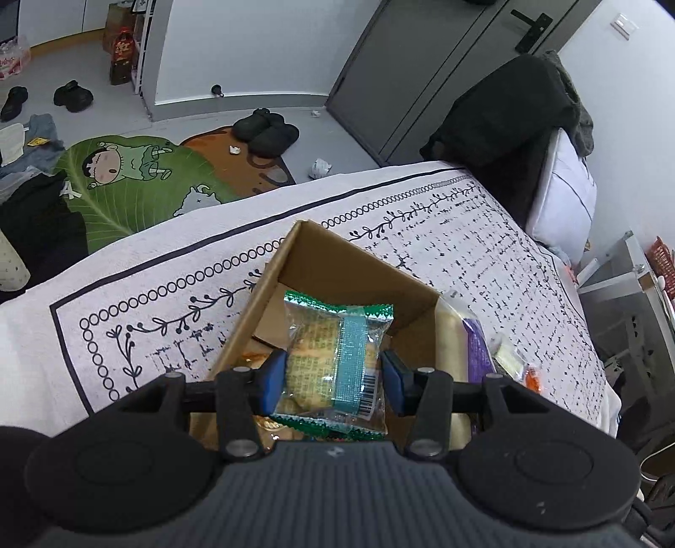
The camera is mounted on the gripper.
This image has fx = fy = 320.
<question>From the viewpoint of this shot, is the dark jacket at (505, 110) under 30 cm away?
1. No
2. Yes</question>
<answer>1</answer>
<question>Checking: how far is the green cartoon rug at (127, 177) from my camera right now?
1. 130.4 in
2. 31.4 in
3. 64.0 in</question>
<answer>2</answer>
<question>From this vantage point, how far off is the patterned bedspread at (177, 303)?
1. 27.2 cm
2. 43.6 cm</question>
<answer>1</answer>
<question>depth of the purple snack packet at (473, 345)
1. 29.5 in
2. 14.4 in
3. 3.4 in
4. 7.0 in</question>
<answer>4</answer>
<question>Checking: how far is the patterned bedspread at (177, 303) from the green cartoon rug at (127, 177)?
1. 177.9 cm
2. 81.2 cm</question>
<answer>2</answer>
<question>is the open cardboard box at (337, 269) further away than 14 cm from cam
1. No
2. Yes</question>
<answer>2</answer>
